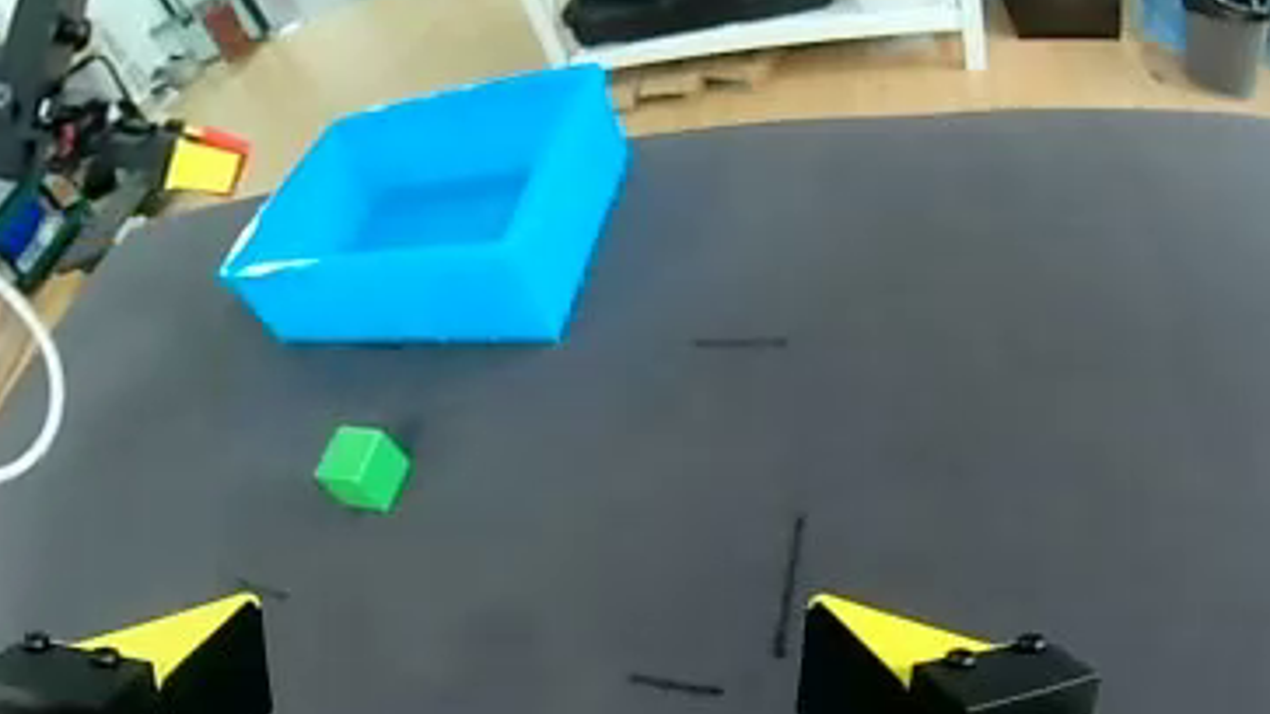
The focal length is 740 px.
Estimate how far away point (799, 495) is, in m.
0.283
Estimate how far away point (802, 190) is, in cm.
39.8
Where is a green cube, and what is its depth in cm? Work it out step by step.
Location: (358, 463)
Endpoints: (327, 449), (402, 486)
Span in pixels = √((402 - 327)² + (486 - 449)²) = 84 px
Physical span ≈ 4.2 cm
Depth = focal length · physical span / span in pixels = 740 · 4.2 / 84 = 37.0 cm
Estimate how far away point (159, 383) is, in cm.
52.8
